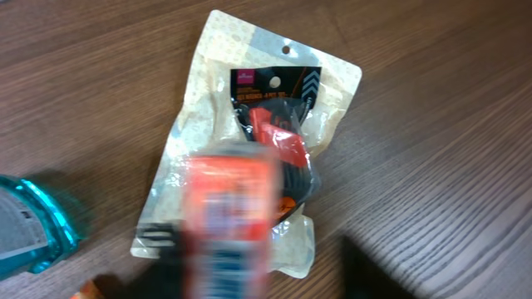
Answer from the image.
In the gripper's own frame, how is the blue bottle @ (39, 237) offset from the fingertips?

Left: 5.5in, down: 1.9in and forward: 2.1in

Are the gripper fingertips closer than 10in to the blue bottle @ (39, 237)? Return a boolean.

True

